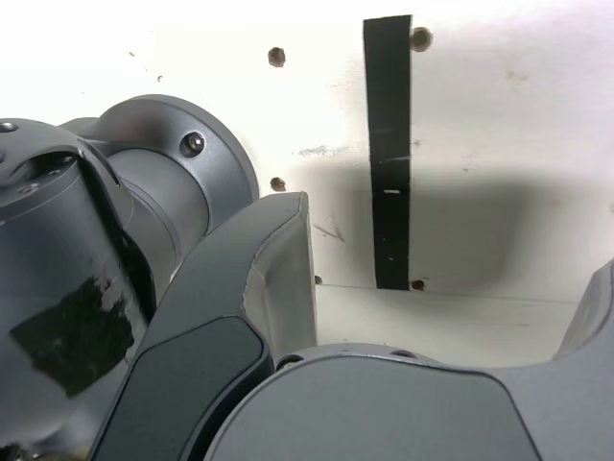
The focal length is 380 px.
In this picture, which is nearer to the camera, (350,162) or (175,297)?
(175,297)

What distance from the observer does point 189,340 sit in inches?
2.80

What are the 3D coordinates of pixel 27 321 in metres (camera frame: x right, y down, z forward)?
(-0.089, 0.029, 0.119)

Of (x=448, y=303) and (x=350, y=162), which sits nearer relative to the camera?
(x=350, y=162)

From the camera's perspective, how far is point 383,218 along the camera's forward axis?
20.8 centimetres

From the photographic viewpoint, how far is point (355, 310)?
0.25 meters

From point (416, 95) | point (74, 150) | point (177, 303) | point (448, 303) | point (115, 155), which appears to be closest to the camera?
point (177, 303)

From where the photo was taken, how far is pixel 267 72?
0.18 m

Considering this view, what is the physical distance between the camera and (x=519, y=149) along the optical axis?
17.1 cm

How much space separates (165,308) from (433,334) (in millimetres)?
210

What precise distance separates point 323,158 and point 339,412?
156 mm

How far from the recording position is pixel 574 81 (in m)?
0.15

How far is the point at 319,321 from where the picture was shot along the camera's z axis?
10.45 inches

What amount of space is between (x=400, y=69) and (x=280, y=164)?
77mm

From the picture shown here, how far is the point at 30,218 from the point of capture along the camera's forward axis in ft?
0.38

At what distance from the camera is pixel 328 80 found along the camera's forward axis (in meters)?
0.17

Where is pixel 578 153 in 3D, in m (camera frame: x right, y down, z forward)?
(0.122, -0.035, 0.165)

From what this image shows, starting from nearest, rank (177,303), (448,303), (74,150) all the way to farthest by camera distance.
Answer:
(177,303) → (74,150) → (448,303)

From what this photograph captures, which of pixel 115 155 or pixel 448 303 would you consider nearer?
pixel 115 155

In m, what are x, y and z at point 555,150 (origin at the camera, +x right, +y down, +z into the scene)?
(0.114, -0.036, 0.167)

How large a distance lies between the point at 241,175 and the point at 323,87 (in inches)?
2.47

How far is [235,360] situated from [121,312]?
10.0cm

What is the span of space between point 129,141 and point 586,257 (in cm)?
24.4
